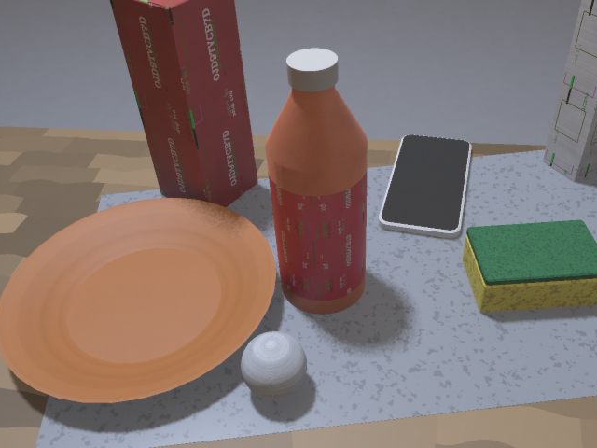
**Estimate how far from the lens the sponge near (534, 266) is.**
42.2 centimetres.

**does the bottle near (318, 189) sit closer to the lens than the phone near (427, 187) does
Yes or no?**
Yes.

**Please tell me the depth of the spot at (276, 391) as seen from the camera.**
37.1 centimetres.

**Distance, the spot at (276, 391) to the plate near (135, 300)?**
15.2 centimetres.

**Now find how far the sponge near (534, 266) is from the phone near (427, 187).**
14.4 centimetres.

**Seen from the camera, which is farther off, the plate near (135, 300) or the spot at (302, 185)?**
The plate near (135, 300).

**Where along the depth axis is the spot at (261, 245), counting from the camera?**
47.6 centimetres.

